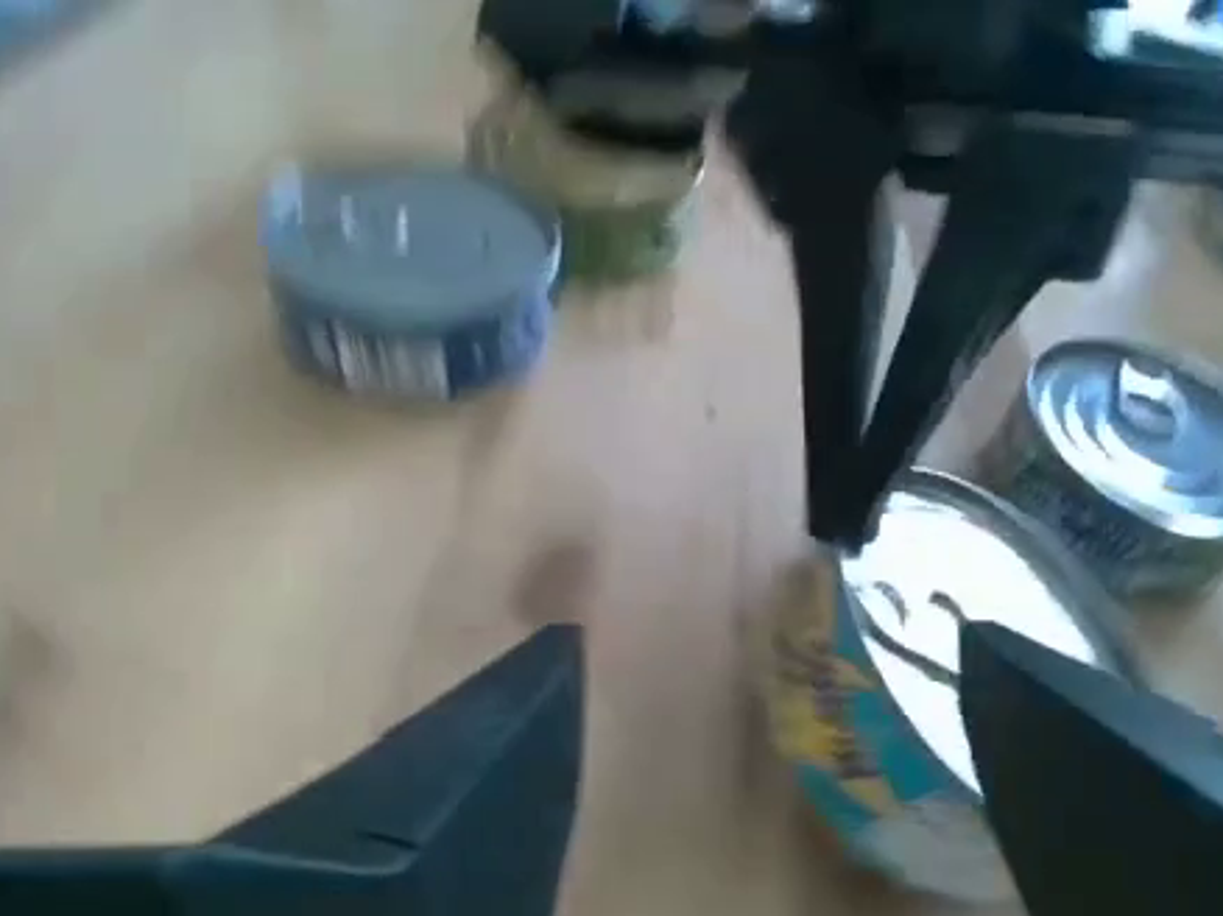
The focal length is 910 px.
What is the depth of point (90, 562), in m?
0.21
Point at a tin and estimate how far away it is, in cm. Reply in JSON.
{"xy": [411, 249], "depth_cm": 26.1}
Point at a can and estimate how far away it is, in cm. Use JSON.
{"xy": [956, 562], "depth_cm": 18.4}
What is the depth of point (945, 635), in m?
0.17
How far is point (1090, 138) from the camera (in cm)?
14.3
